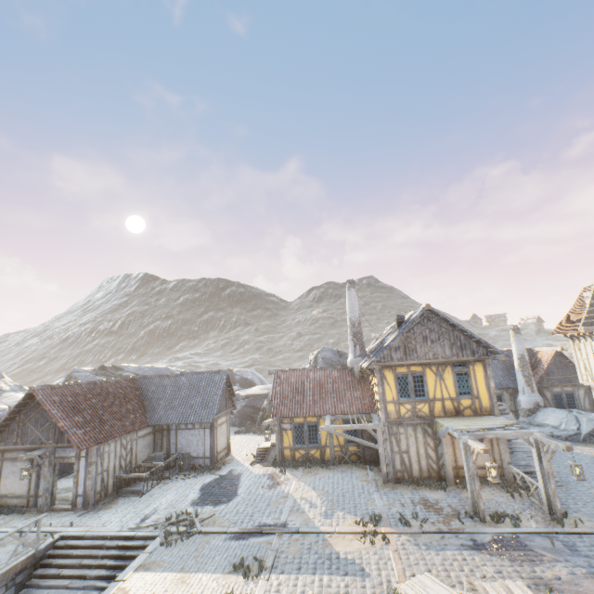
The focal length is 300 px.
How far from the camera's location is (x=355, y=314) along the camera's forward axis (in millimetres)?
21922

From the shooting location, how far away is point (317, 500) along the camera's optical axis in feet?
45.6

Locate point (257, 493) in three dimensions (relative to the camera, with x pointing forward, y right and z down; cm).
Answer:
(1511, -201, 999)

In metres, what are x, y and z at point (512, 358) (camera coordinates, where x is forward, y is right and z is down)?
(26.98, 19.61, 5.61)

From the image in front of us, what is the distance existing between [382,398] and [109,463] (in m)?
15.1

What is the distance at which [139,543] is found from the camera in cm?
1173

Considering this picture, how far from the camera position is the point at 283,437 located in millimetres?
19250

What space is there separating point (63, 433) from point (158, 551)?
8333mm

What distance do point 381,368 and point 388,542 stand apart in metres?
7.67

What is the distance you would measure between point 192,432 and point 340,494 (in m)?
10.5

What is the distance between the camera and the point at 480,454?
589 inches

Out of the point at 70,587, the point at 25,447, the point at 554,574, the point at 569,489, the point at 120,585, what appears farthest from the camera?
the point at 25,447

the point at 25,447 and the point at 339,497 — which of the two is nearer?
the point at 339,497

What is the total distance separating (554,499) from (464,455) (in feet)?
10.3

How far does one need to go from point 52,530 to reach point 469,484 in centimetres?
1764

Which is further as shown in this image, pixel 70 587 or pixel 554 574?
pixel 70 587

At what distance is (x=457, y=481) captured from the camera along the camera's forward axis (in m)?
14.6

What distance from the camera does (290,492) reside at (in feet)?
49.0

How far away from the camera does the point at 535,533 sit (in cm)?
1044

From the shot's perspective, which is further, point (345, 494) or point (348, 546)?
point (345, 494)

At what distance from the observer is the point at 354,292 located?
22.3 metres

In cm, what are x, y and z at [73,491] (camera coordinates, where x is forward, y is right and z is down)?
(1467, -1103, 961)

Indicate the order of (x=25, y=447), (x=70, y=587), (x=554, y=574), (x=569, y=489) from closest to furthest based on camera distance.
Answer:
(x=554, y=574) → (x=70, y=587) → (x=569, y=489) → (x=25, y=447)
